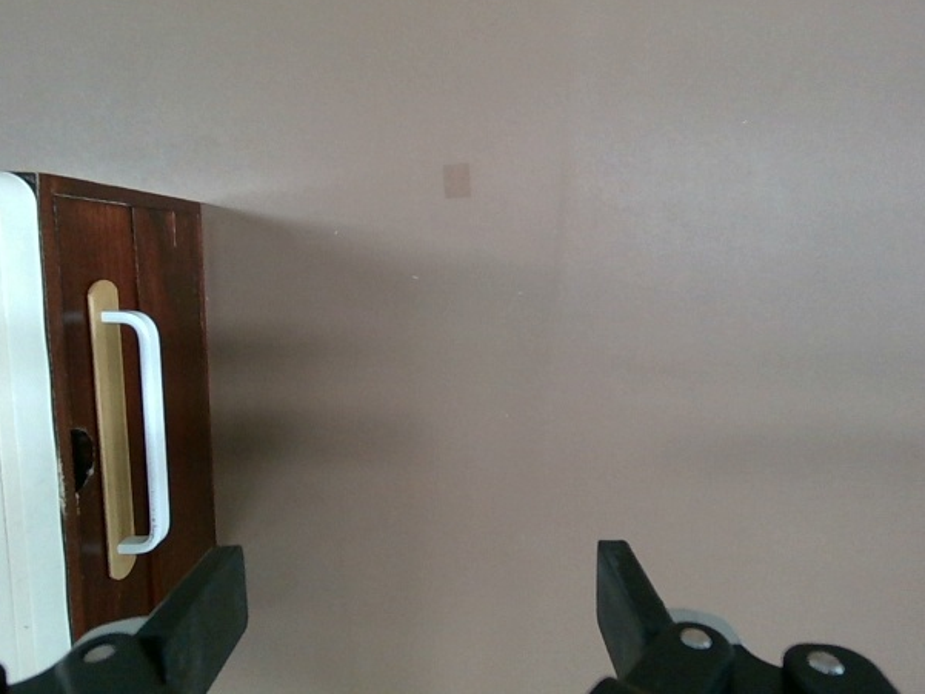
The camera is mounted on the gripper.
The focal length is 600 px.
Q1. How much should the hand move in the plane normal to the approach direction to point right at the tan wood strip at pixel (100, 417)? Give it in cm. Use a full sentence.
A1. In the end effector's frame, pointing the fingers straight at the tan wood strip at pixel (100, 417) calls for a shift of 22.6 cm left and 4.2 cm down.

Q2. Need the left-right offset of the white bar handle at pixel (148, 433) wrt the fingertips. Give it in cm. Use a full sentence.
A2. Laterally, the white bar handle at pixel (148, 433) lies away from the gripper tips by 20.1 cm left.

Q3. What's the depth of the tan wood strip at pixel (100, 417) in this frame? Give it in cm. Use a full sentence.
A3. The estimated depth of the tan wood strip at pixel (100, 417) from the camera is 39.3 cm.

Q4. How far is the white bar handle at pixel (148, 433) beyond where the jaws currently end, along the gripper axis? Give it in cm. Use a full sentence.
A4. Looking down the gripper's axis, the fingertips are behind the white bar handle at pixel (148, 433) by 23.9 cm.

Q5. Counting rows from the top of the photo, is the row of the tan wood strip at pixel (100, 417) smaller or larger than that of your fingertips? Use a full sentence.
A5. The row number is smaller for the tan wood strip at pixel (100, 417).

